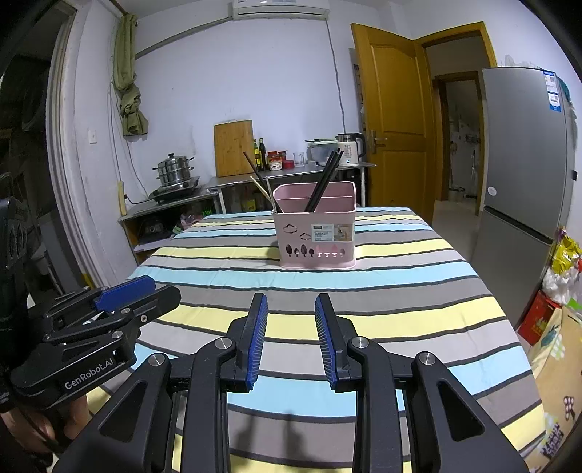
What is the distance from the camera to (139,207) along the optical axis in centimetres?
132.9

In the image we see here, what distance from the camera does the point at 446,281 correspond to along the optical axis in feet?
0.99

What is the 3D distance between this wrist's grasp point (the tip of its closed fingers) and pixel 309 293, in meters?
0.22

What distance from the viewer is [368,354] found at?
0.230ft

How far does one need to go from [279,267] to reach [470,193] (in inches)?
161.22

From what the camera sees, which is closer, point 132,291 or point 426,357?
point 426,357

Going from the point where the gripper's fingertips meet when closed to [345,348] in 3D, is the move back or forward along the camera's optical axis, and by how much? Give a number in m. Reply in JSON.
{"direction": "back", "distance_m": 0.054}

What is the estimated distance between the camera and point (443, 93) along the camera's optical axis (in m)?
2.17

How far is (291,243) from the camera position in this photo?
0.41 metres

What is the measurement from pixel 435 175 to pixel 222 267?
2190mm

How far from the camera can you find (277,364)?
0.779 ft

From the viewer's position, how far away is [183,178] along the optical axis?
1385 millimetres

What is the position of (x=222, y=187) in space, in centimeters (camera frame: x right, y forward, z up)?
(-42.3, 135.2, 35.8)

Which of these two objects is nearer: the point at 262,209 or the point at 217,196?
the point at 217,196

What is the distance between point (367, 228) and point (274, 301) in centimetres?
30.9

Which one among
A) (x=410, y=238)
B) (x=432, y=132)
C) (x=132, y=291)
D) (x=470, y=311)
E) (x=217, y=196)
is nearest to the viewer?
(x=132, y=291)

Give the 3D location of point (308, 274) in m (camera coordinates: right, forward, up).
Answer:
(0.034, 0.391, -0.053)

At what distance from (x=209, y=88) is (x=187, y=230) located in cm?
145.1

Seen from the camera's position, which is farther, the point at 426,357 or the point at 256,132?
the point at 256,132

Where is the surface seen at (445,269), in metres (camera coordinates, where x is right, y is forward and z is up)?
(0.277, 0.328, -0.045)

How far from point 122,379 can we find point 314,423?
9.99 inches

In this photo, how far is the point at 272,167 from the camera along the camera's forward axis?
5.421ft

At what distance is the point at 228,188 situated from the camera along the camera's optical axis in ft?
5.21

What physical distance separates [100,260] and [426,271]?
153.9 cm

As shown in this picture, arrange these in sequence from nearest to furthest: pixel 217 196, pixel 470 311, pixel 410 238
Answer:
pixel 470 311 → pixel 410 238 → pixel 217 196

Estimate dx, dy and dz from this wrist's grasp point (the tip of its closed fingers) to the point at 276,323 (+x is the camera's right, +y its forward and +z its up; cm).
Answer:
(-1.9, 16.9, -7.3)

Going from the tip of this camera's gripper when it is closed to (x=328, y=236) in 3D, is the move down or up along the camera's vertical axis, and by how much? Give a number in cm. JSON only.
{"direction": "up", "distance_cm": 5.0}
